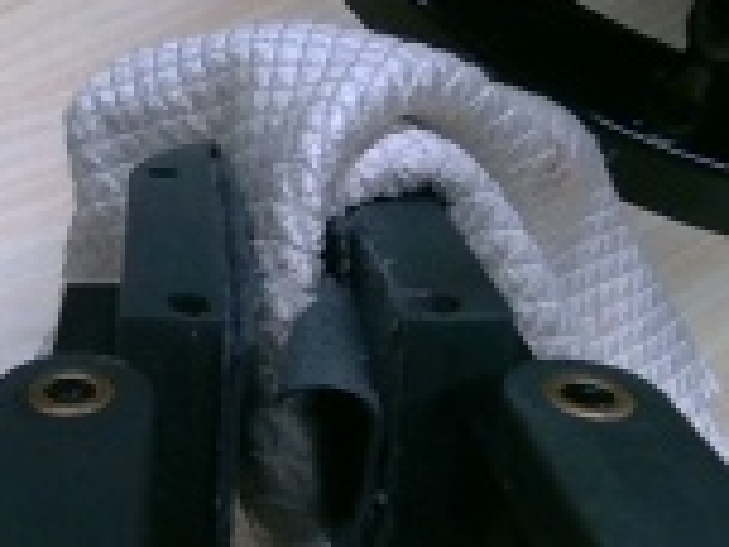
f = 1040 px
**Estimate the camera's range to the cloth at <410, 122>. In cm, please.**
11.5

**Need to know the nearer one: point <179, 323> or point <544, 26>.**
point <179, 323>

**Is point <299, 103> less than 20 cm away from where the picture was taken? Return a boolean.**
True

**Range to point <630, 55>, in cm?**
25.6

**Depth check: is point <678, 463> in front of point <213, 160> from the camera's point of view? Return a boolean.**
True

